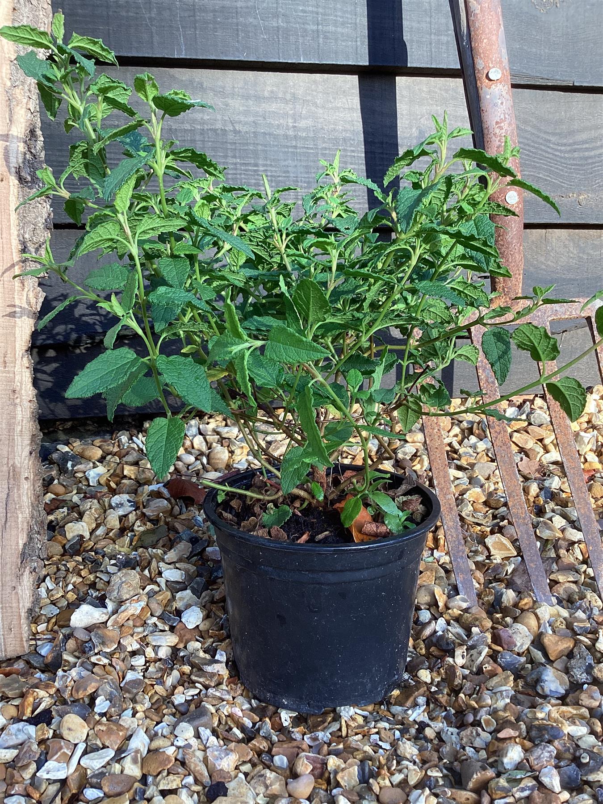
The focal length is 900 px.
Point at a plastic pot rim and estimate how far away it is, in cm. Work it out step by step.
Position in the image: (319, 548)
Endpoints: (205, 514), (432, 527)
Size in the image = √((432 - 205)² + (527 - 514)²) = 227 px
Real size ≈ 18.8 cm
Depth = focal length × real size / size in the image = 900 × 18.8 / 227 = 74.5 cm
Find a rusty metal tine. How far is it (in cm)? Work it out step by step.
Position in the image: (512, 478)
Endpoints: (474, 326), (543, 601)
Size in the image = √((543 - 474)² + (601 - 326)²) = 284 px
Real size ≈ 30.7 cm
Depth = focal length × real size / size in the image = 900 × 30.7 / 284 = 97.3 cm
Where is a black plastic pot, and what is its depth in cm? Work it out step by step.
Position in the image: (320, 611)
Endpoints: (228, 601), (412, 618)
Size in the image = √((412 - 228)² + (618 - 601)²) = 185 px
Real size ≈ 15.6 cm
Depth = focal length × real size / size in the image = 900 × 15.6 / 185 = 75.9 cm
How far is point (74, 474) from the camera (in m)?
1.108
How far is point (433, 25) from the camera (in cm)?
115.8
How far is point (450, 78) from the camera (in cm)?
119.2
